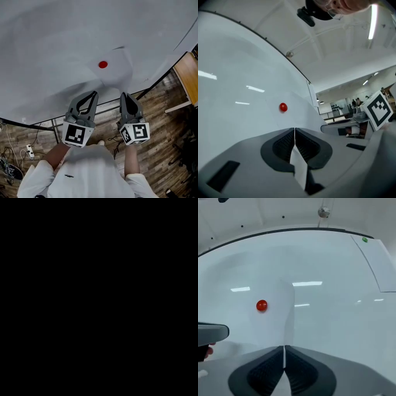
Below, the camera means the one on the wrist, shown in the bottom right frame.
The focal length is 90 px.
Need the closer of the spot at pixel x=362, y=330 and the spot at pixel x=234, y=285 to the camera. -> the spot at pixel x=362, y=330
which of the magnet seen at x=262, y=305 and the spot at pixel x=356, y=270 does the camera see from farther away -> the spot at pixel x=356, y=270
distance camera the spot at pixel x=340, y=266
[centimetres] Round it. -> 27 centimeters
